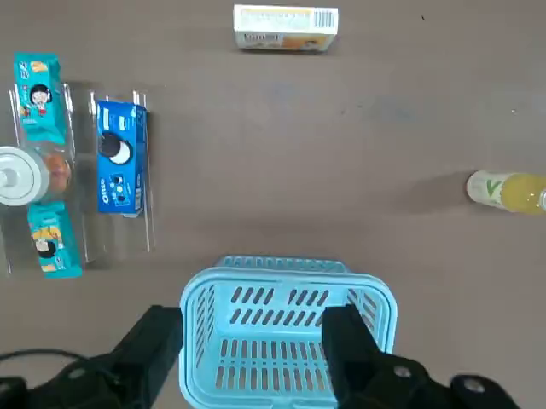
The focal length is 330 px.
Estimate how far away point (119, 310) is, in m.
0.656
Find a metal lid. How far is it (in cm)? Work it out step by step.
Location: (20, 176)
Edge pixels: (25, 148), (25, 204)
Span in the image = 204 - 148 = 56 px
Physical span ≈ 7.5 cm
Depth = focal length · physical span / span in the image = 330 · 7.5 / 56 = 44.2 cm
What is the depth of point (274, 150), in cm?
61.6
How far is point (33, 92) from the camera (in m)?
0.460
